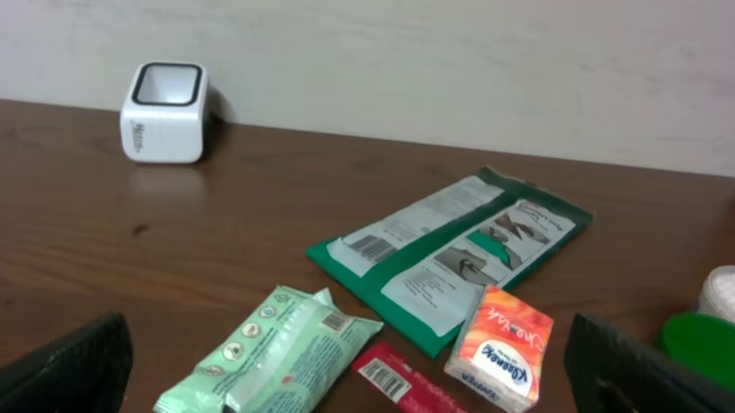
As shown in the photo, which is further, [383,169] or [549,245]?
[383,169]

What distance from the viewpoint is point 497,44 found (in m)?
0.555

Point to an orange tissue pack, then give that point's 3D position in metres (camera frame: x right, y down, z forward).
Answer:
[499,343], at (0.083, 0.086, 0.280)

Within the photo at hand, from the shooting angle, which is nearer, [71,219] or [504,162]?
[71,219]

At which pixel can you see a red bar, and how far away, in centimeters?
(416, 393), 27.2 centimeters

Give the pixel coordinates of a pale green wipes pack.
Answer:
(275, 355)

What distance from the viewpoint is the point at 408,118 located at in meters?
0.607

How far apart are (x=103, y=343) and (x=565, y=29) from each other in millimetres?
605

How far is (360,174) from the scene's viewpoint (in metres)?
0.521

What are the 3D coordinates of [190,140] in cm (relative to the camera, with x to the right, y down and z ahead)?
(-20.2, -7.6, 47.8)

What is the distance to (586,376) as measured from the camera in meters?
0.090

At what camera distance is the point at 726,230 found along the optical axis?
0.512m

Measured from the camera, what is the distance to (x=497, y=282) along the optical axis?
362 millimetres

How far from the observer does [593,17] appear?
538 mm

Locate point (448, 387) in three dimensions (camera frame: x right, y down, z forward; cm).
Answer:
(5.2, 11.6, 28.4)

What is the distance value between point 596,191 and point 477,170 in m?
0.149

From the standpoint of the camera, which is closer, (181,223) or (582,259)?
(181,223)

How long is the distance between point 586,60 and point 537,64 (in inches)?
2.42

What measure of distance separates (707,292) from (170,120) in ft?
1.624

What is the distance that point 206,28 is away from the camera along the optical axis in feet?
1.792
